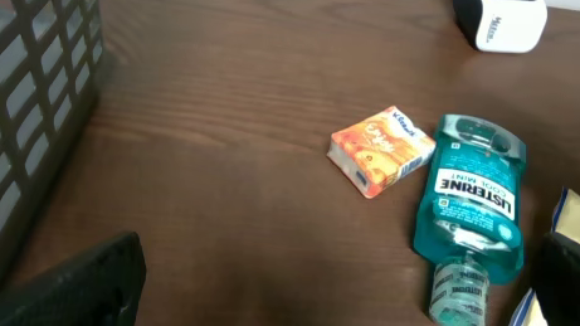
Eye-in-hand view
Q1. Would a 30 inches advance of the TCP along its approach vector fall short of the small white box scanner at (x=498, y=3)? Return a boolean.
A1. false

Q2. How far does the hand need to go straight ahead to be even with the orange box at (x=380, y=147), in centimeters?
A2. ~20.0 centimeters

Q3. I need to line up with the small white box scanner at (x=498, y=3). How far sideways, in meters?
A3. 0.188 meters right

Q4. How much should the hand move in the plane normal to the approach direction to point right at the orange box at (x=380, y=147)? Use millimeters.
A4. 35 millimeters right, 92 millimeters down

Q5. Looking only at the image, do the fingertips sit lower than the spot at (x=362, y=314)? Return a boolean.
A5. false

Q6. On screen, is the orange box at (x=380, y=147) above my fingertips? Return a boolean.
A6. true

